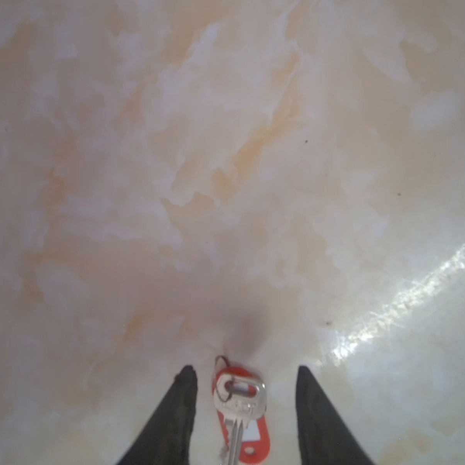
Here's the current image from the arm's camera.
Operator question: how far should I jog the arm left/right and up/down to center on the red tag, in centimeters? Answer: right 0.7 cm, then down 6.0 cm
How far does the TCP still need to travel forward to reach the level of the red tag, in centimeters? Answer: about 0.9 cm
